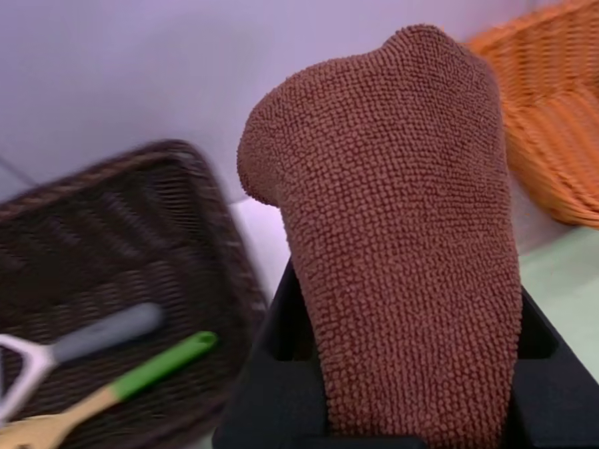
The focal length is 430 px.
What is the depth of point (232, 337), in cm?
34.1
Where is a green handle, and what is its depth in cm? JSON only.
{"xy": [99, 399], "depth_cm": 31.5}
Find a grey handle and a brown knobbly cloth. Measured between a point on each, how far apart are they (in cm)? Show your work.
Grey handle: pixel (66, 347), depth ≈ 33.3 cm
Brown knobbly cloth: pixel (391, 219), depth ≈ 7.3 cm
Difference across the image ≈ 24.9 cm
Depth difference = 33.3 - 7.3 = 26.0 cm
Total distance = √(difference across the image² + depth difference²) = √(24.9² + 26.0²) = 36.0 cm
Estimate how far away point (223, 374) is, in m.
0.33
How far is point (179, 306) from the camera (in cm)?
35.5
